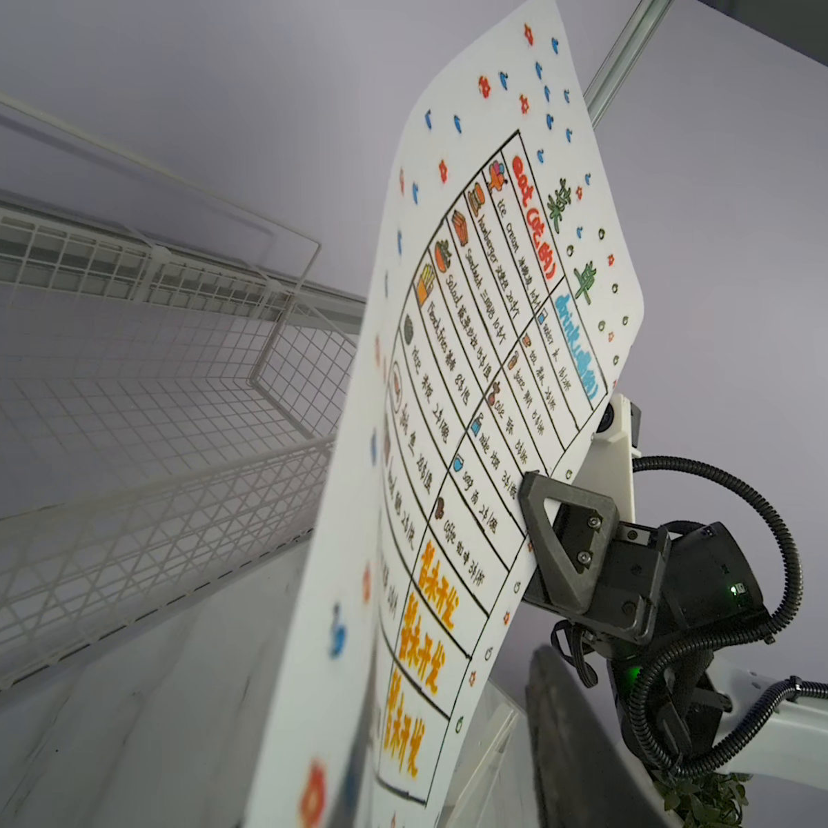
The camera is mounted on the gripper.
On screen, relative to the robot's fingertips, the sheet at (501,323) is higher.
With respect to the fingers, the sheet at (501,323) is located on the right.
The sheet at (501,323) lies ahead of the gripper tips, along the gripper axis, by 5 inches.
